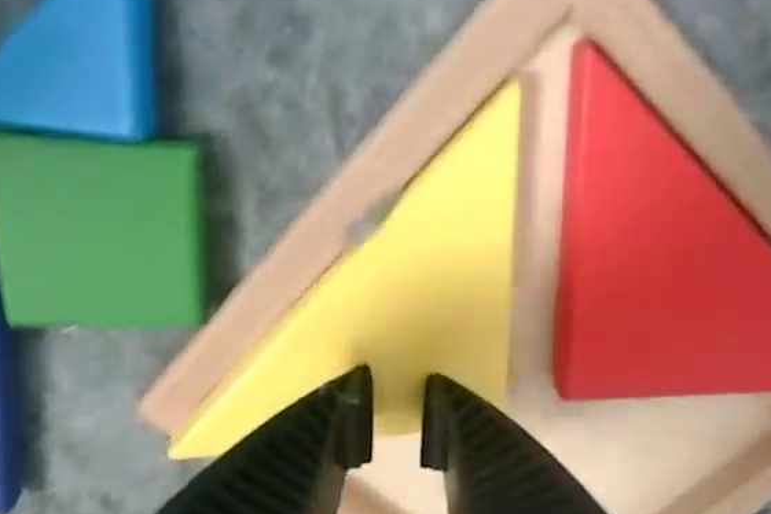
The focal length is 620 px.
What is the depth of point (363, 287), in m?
0.118
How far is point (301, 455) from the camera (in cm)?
10.1
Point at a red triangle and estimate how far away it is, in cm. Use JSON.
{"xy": [680, 301], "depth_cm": 11.5}
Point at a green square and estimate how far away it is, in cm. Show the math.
Pixel: (98, 231)
Opposite edges: (91, 142), (91, 325)
Span in the image = 325 - 142 = 183 px
Physical span ≈ 3.4 cm
Depth = focal length · physical span / span in the image = 620 · 3.4 / 183 = 11.5 cm
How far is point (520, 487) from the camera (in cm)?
9.6
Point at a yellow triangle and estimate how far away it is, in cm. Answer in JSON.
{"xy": [415, 304], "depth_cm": 12.1}
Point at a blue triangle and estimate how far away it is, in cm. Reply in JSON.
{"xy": [73, 70], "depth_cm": 10.0}
